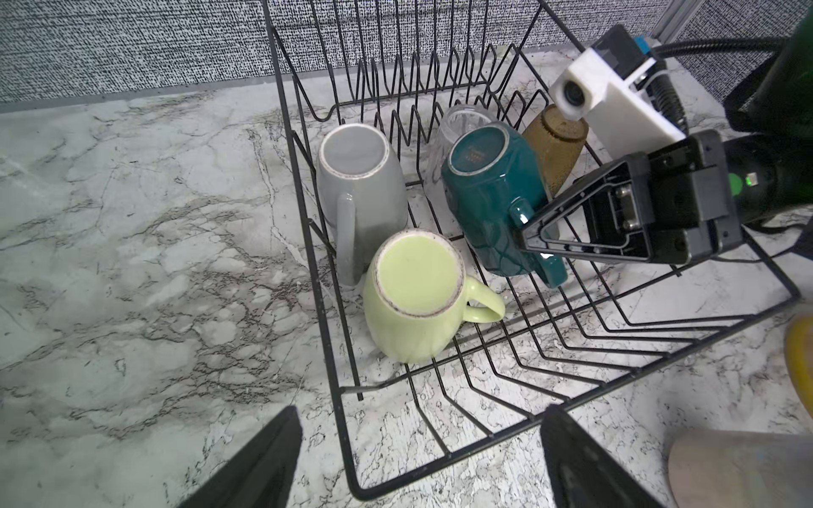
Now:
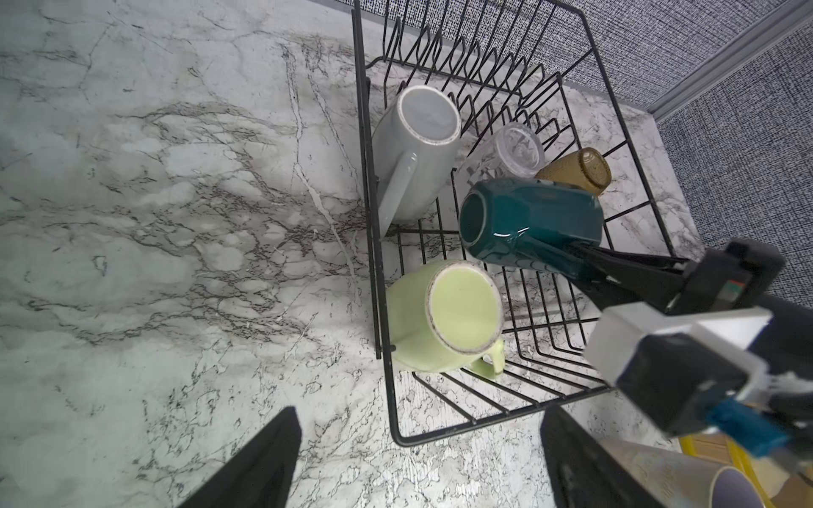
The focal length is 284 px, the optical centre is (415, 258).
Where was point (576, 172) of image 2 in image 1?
[544, 136]
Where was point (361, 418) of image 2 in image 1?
[371, 462]
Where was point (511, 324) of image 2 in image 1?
[523, 323]
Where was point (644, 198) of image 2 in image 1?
hidden
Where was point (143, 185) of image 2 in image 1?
[148, 288]
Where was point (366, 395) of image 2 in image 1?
[373, 436]
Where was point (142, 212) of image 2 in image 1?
[149, 311]
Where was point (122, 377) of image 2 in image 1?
[145, 464]
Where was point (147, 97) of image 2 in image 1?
[145, 215]
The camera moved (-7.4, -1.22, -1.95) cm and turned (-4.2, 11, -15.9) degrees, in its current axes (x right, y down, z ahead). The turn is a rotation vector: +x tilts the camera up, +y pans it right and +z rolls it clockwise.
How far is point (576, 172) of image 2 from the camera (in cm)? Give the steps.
Same point in image 1: (544, 136)
Lens distortion: small
Without the rotation = (544, 136) rotated by (4.2, -11, 15.9) degrees = (515, 153)
Parallax in x = 515 - 576 = -61 px
Pixels from centre = 515 - 415 = 100 px
Depth = (focal length * move right - pixels from centre * move ahead) / parallax = (284 * (-7.4) - 100 * (-1.95)) / (-61) = (-2101.6 - (-195)) / (-61) = -1906.6 / (-61) = 31.3 cm
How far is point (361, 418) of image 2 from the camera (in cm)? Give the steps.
Same point in image 1: (371, 462)
Lens distortion: small, but non-square pixels can throw off triangulation
Estimated depth ~ 25.3 cm
